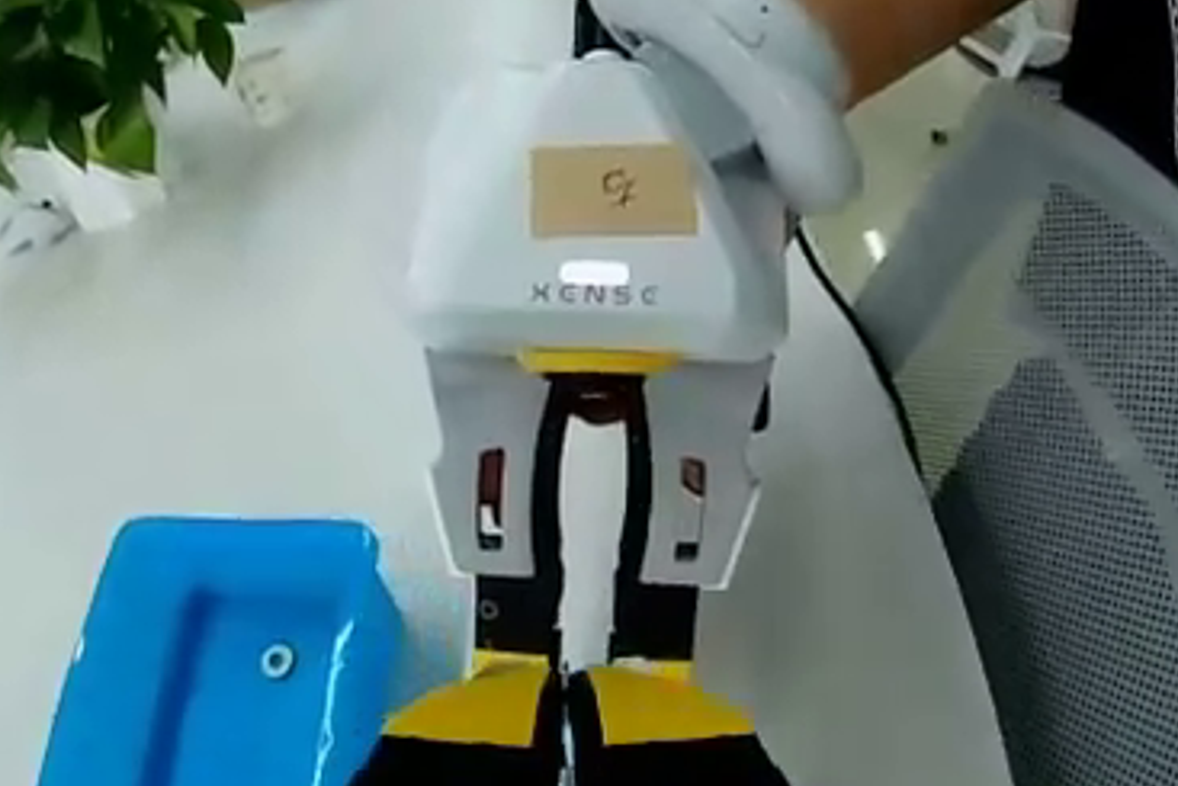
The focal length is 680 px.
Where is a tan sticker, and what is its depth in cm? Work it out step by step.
Position in the image: (595, 190)
Edge pixels: (530, 193), (690, 189)
Span in the image = √((690 - 530)² + (193 - 189)²) = 160 px
Real span ≈ 2.5 cm
Distance = focal length × real span / span in the image = 680 × 2.5 / 160 = 10.6 cm
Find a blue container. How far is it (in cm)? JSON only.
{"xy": [232, 672], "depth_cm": 23.7}
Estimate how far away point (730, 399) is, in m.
0.162
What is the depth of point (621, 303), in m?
0.100
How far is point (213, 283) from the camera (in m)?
0.464
